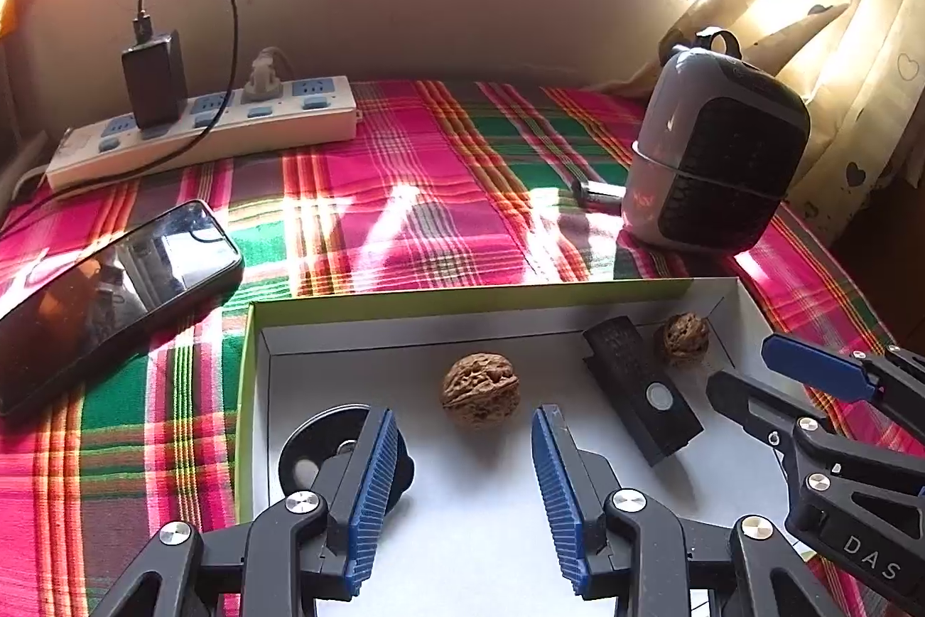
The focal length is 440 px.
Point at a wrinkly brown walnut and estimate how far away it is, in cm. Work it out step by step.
Pixel: (480, 386)
Edges: (441, 390), (518, 390)
Span in pixels = 518 − 441 = 77 px
Actual span ≈ 2.9 cm
Distance = focal length × actual span / span in pixels = 440 × 2.9 / 77 = 16.6 cm
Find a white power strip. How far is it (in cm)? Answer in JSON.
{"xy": [310, 109], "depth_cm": 27.5}
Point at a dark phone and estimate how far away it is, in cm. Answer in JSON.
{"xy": [85, 321], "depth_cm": 15.4}
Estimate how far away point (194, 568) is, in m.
0.057
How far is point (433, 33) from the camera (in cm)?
39.2
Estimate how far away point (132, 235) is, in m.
0.194
